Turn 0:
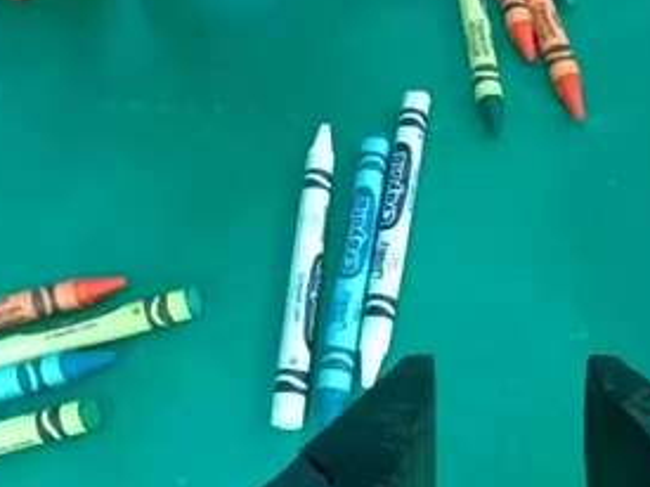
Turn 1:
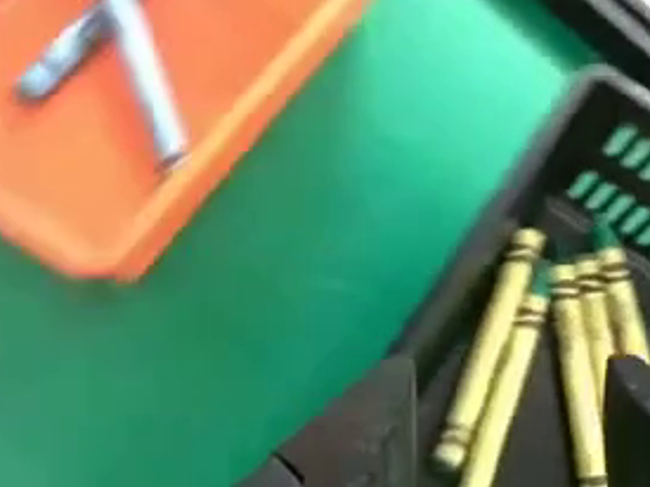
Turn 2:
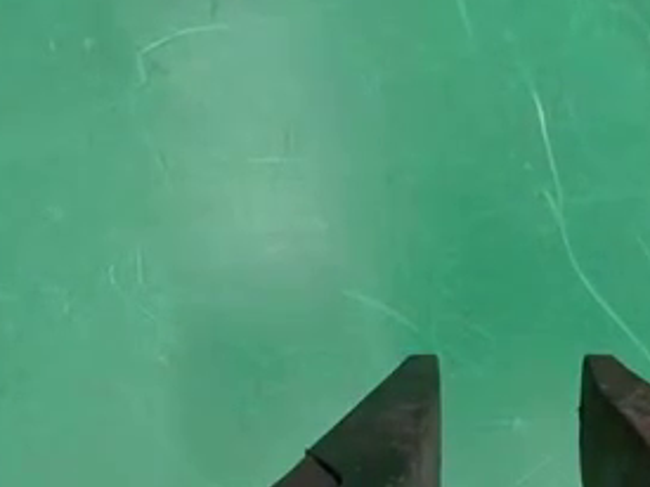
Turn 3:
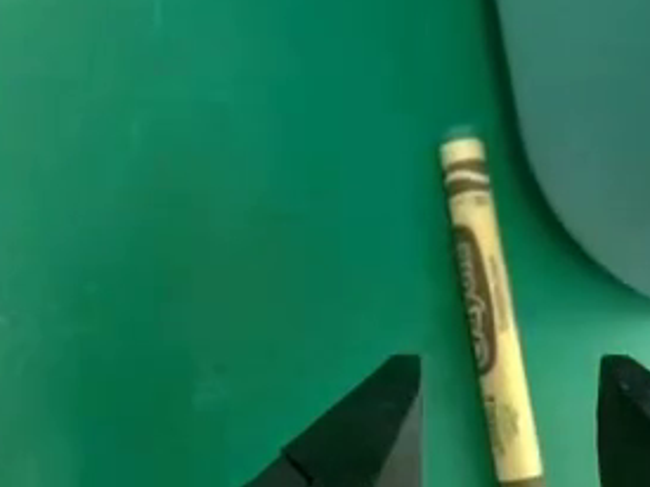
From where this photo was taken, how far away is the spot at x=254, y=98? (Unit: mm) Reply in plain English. 148 mm from the camera.
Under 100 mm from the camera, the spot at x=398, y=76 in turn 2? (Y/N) N.
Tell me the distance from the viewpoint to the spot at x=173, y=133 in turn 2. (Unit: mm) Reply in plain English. Roughly 189 mm from the viewpoint.
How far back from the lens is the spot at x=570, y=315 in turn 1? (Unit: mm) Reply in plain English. Roughly 229 mm from the viewpoint.
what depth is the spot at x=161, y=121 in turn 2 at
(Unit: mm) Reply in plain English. About 189 mm from the camera.
